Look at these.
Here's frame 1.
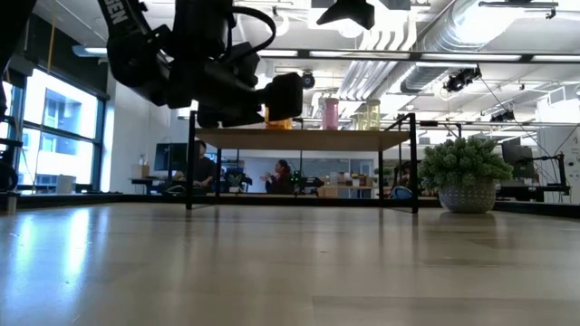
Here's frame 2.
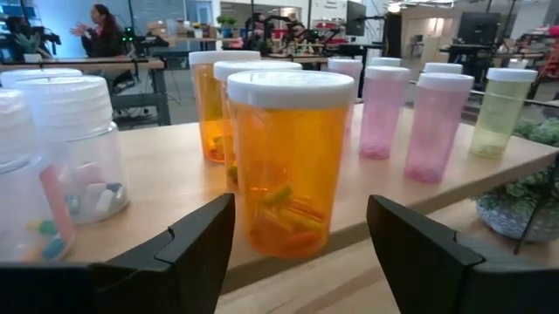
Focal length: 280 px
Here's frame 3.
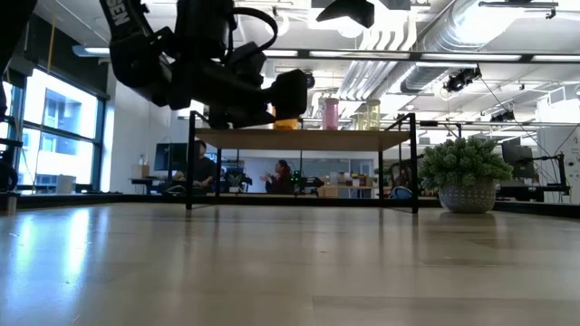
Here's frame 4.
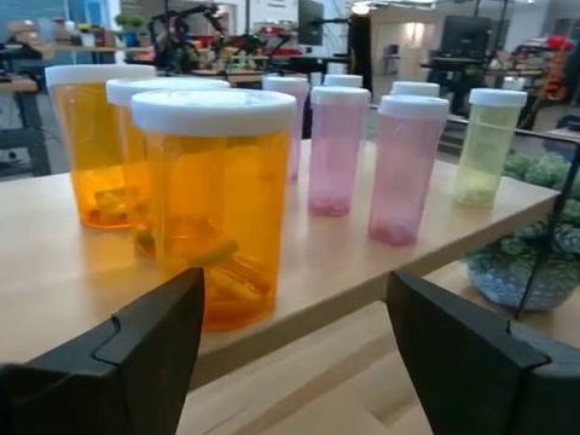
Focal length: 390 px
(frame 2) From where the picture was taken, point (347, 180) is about 17.6 cm away.
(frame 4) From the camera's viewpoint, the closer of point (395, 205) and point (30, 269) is point (30, 269).
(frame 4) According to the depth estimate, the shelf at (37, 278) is 13.7 cm from the camera.
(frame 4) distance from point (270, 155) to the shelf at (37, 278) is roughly 10.1 cm
